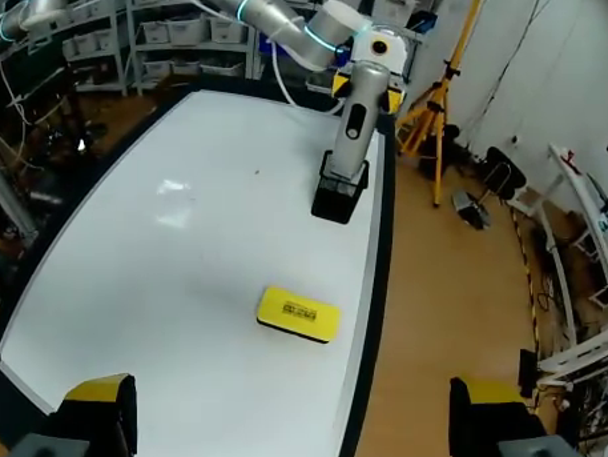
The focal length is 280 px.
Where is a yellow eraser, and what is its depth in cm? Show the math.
Location: (288, 312)
Edge pixels: (260, 302), (337, 327)
Size in the image = √((337 − 260)² + (327 − 302)²) = 81 px
Actual size ≈ 11.1 cm
Distance from the camera = focal length × actual size / size in the image = 280 × 11.1 / 81 = 38.4 cm
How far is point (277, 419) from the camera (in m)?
0.320
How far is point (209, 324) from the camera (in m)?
0.376
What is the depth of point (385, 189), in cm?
57.3
